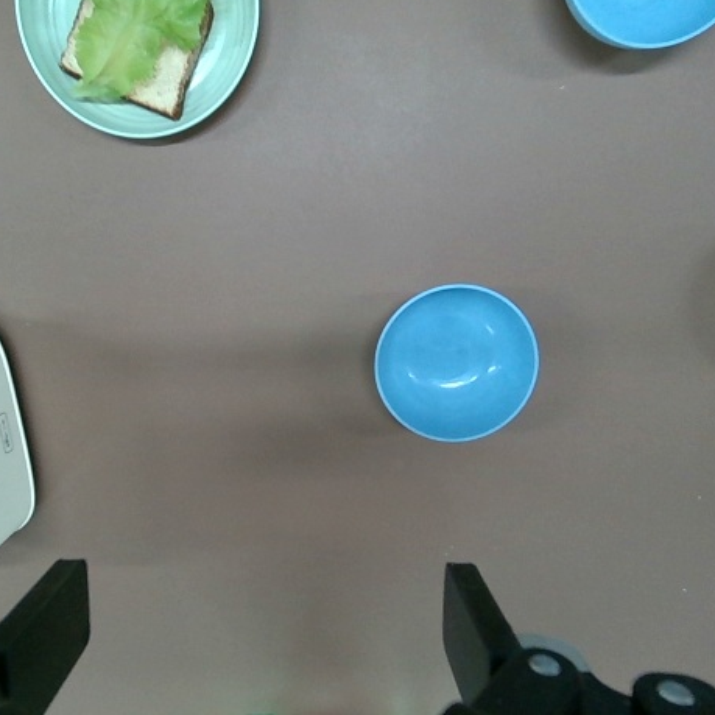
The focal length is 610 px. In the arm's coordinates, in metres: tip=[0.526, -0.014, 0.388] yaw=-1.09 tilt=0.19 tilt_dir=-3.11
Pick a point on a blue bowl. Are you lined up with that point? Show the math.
Blue bowl: pixel (455, 355)
Where the gripper would land: (331, 306)
Gap right in the image ~ 0.112 m
Gap up in the image ~ -0.044 m
Image right, in the arm's axes = (cos(yaw), sin(yaw)) = (cos(-1.09), sin(-1.09)) = (0.462, -0.887)
Image up, in the arm's axes = (-sin(yaw), cos(yaw)) = (0.887, 0.462)
Move = gap right * image right + gap up * image up = 0.112 * (0.462, -0.887) + (-0.044) * (0.887, 0.462) = (0.013, -0.120) m
Goal = tip + move = (0.526, -0.014) + (0.013, -0.120) = (0.539, -0.134) m
Length of the move = sqrt(0.013**2 + (-0.120)**2) = 0.121 m
Lined up (within 0.02 m)? 0.121 >= 0.02, so no
